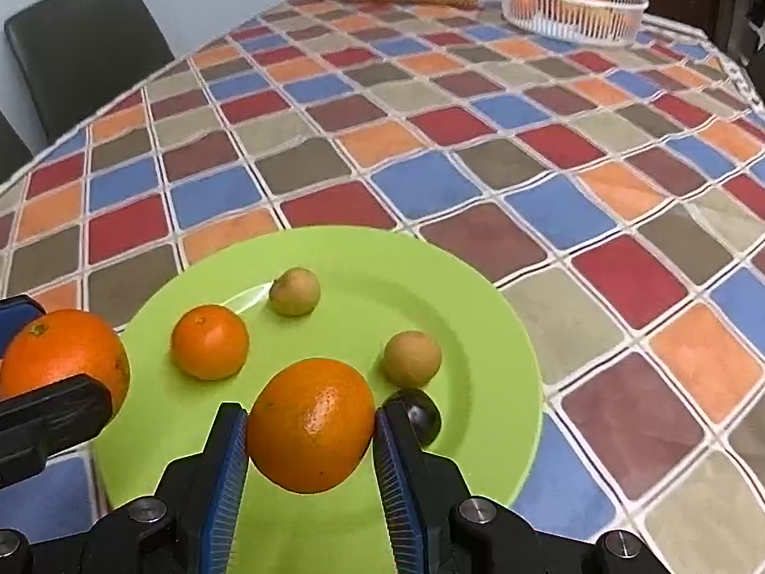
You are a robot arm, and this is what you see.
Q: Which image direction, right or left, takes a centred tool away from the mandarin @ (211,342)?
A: Right
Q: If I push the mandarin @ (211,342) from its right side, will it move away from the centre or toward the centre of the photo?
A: Away from the centre
